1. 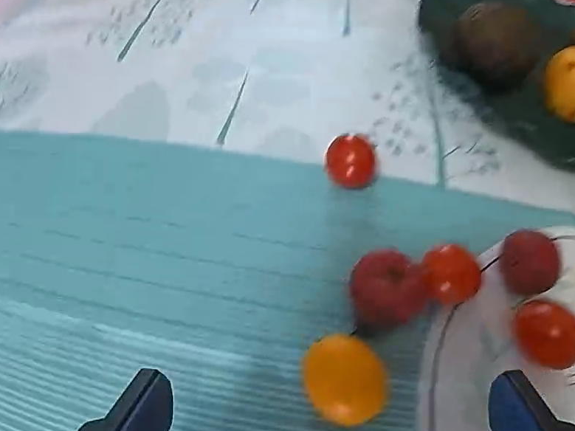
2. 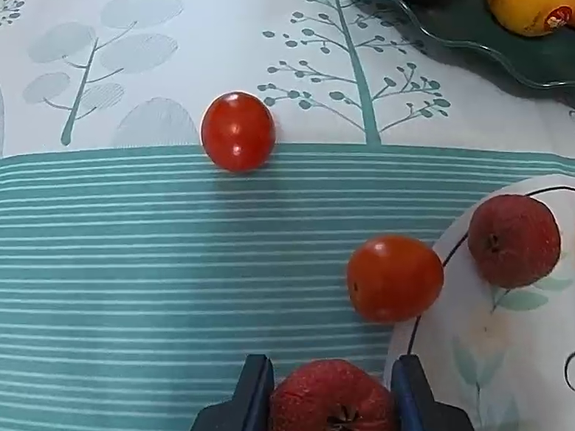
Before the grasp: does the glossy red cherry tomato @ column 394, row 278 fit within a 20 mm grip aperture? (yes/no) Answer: No.
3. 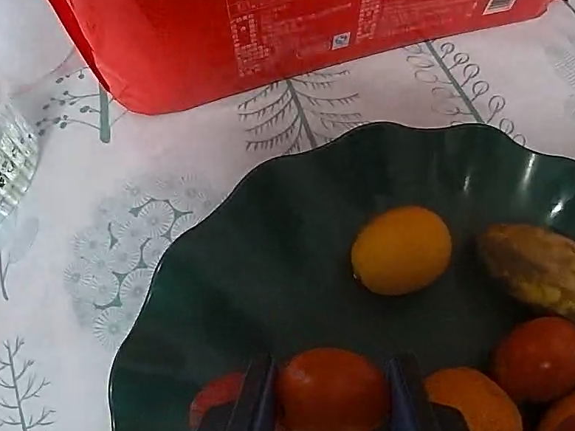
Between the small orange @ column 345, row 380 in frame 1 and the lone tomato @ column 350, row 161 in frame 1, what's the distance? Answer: Looks like 111 mm.
